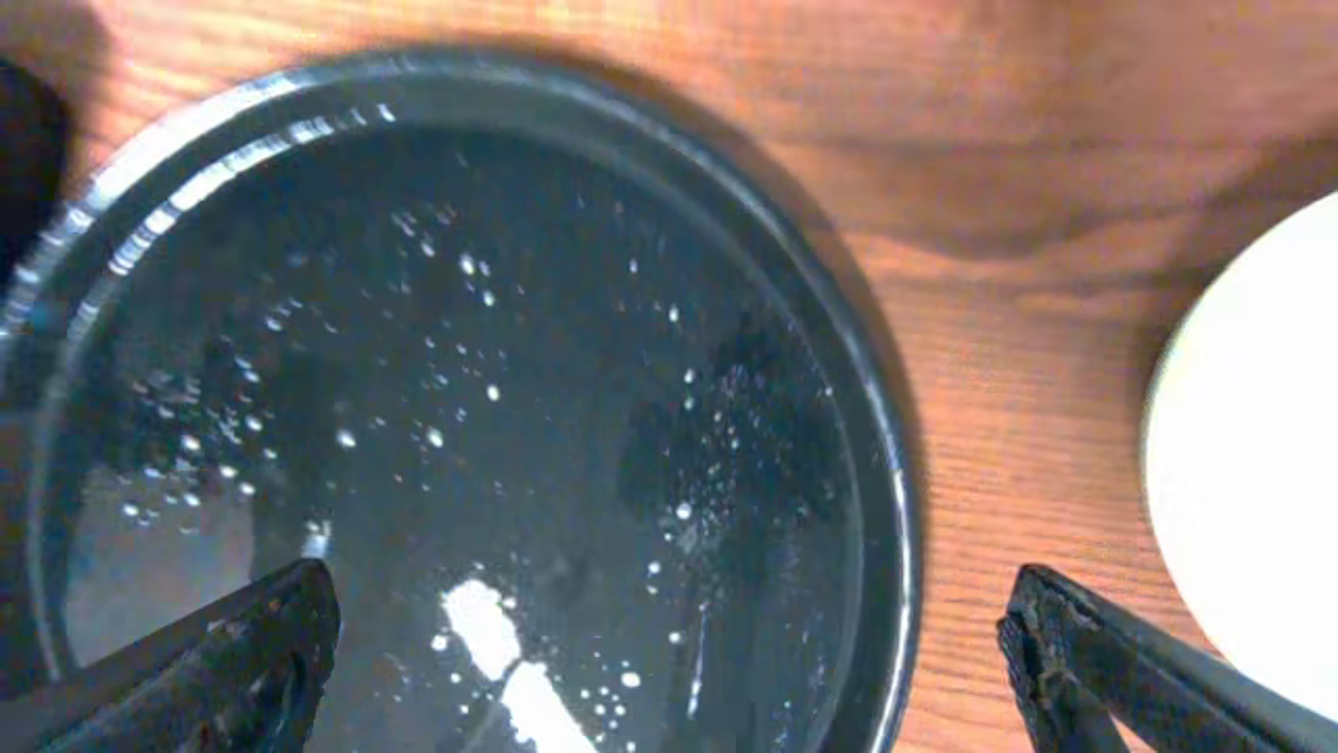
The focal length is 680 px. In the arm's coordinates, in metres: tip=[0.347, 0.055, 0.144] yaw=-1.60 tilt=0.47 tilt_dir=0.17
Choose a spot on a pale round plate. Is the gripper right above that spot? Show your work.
Pale round plate: at (1242, 411)
Going straight down, the gripper lands at: (705, 484)
Offset right in the image ≈ 0.180 m
Offset up in the image ≈ 0.028 m
Image right, in the arm's axes = (cos(yaw), sin(yaw)) = (cos(-1.60), sin(-1.60)) = (-0.029, -1.000)
Image up, in the arm's axes = (-sin(yaw), cos(yaw)) = (1.000, -0.029)
Move = offset right * image right + offset up * image up = 0.180 * (-0.029, -1.000) + 0.028 * (1.000, -0.029) = (0.023, -0.181) m
Target = tip + move = (0.347, 0.055) + (0.023, -0.181) = (0.370, -0.126) m
Length of the move = sqrt(0.023^2 + (-0.181)^2) = 0.182 m
Lined up (within 0.02 m)? 0.182 >= 0.02, so no
